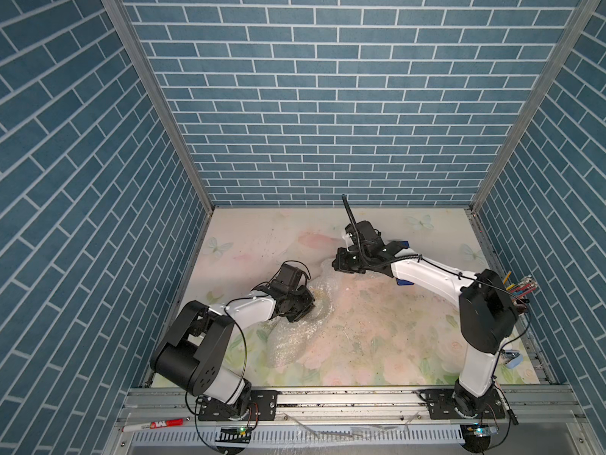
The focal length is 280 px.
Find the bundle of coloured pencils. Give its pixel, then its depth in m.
(528, 284), 0.798 m
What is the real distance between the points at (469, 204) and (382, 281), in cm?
60.9
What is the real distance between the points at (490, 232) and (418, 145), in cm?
49.9
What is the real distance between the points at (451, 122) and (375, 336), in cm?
77.0
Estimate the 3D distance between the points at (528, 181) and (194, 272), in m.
1.212
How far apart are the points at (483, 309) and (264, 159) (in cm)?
89.8
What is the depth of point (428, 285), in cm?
58.0
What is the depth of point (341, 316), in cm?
92.0
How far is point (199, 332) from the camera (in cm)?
50.2
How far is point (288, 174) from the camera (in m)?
1.134
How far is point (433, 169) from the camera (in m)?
1.126
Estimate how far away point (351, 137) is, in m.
1.014
